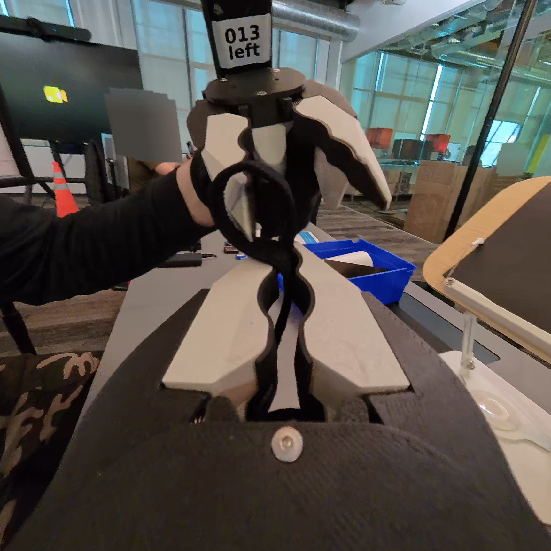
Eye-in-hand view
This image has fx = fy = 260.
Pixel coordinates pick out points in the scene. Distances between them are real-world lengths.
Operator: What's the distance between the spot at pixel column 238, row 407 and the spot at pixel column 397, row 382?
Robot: 0.04 meters
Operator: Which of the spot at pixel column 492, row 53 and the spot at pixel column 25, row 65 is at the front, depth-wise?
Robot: the spot at pixel column 25, row 65
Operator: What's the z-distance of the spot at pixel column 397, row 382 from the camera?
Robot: 0.06 meters
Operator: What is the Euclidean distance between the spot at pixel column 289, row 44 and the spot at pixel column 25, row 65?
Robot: 3.79 meters
